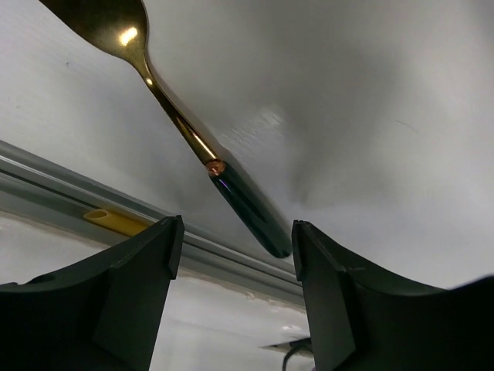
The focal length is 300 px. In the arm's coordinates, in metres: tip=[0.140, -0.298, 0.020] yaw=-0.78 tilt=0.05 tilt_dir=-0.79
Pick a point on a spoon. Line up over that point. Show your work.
Spoon: pixel (193, 139)
Spot straight below the gripper: (234, 217)
Offset right in the picture ≈ -0.015 m
Offset up in the picture ≈ 0.046 m
Picture right, in the arm's axes = (cos(yaw), sin(yaw)) = (cos(-0.78), sin(-0.78)) = (0.711, -0.703)
Picture up, in the arm's axes = (-sin(yaw), cos(yaw)) = (0.703, 0.711)
Move = offset right × picture right + offset up × picture up = -0.015 × (0.711, -0.703) + 0.046 × (0.703, 0.711) = (0.022, 0.043) m
Target = tip + move = (0.140, -0.298) + (0.022, 0.043) = (0.162, -0.255) m
Length of the move = √(0.022² + 0.043²) = 0.048 m
Lined up before moving (within 0.02 m)? 0.048 ≥ 0.02, so no
